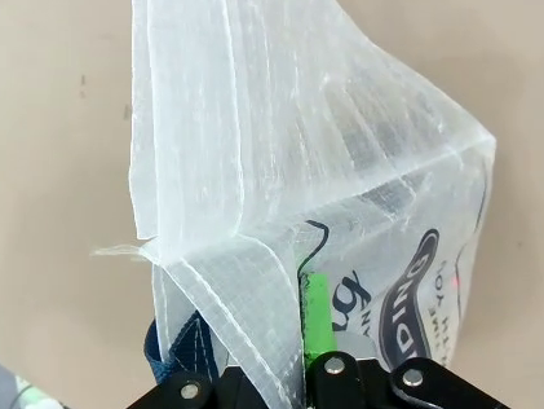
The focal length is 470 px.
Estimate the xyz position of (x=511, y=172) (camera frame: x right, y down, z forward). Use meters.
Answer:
(0.188, -0.024, 0.335)

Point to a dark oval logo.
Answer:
(403, 306)

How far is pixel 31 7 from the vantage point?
0.41 meters

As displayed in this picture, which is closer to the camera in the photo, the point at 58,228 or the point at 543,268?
the point at 543,268

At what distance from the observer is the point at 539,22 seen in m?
0.30

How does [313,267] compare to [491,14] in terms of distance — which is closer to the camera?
[313,267]

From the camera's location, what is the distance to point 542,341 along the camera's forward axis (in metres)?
0.36

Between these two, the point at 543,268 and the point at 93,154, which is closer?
the point at 543,268

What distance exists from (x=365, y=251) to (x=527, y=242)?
9.49 inches

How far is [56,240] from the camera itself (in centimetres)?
47.8

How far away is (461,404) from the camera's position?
89 millimetres

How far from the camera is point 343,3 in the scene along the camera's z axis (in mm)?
338

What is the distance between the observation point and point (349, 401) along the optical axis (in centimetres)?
9.2

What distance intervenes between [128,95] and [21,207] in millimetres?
201

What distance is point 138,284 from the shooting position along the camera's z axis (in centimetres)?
46.0

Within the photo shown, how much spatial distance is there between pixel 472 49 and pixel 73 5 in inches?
14.27

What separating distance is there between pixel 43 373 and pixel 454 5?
0.63m

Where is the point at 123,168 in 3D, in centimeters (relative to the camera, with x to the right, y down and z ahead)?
(-14.1, -3.4, 42.8)
